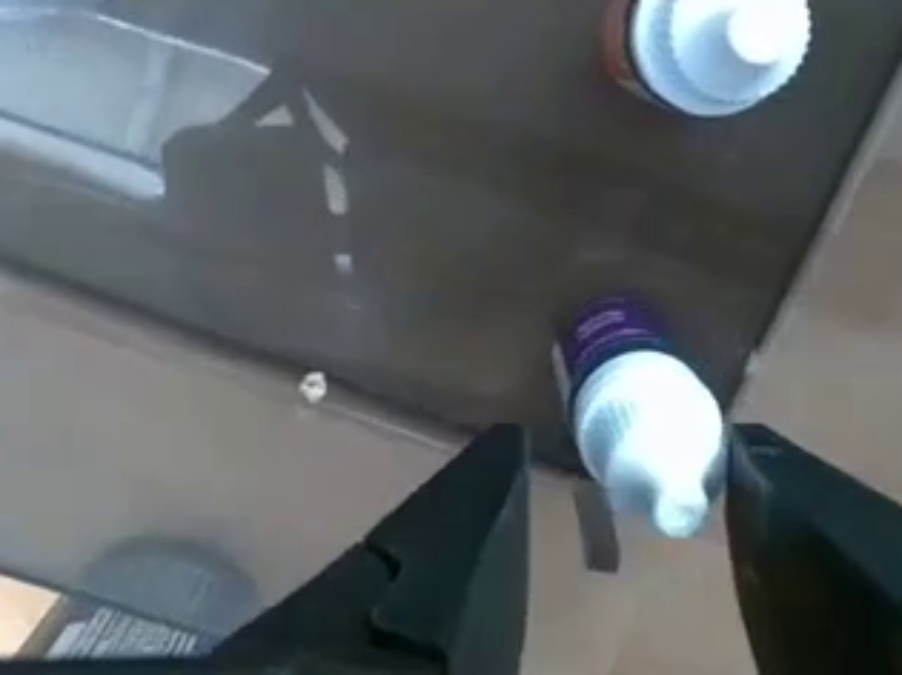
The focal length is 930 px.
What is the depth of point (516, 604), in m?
0.090
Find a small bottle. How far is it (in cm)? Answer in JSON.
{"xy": [642, 410], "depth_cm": 10.6}
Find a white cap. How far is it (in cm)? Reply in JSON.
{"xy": [720, 24], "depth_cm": 8.9}
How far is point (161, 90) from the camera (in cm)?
13.2
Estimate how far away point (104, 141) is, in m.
0.133
